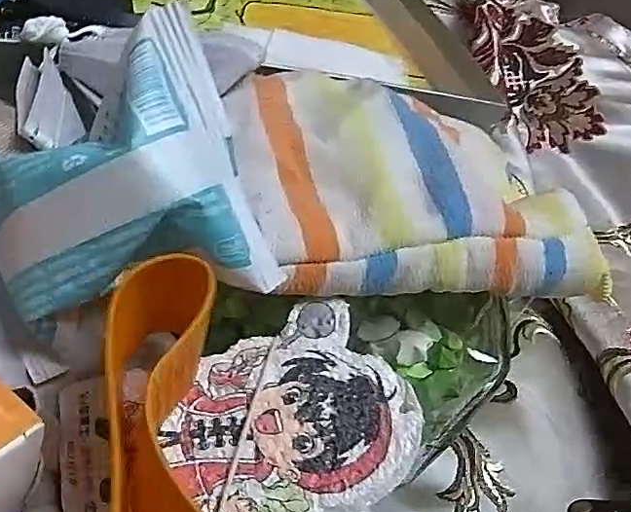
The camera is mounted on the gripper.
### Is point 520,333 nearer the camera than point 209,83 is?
no

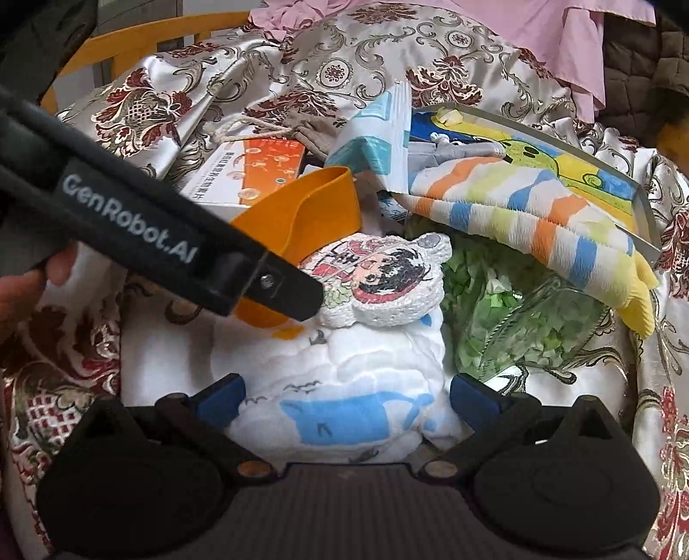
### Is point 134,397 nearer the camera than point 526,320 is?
yes

